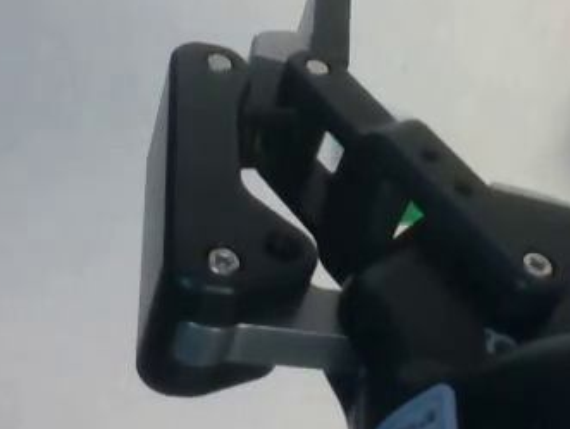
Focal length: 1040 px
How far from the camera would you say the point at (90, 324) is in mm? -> 576 mm
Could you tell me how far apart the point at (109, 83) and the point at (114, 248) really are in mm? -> 101 mm
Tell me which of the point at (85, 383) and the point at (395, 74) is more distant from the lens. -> the point at (85, 383)
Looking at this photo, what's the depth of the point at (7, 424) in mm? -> 633 mm
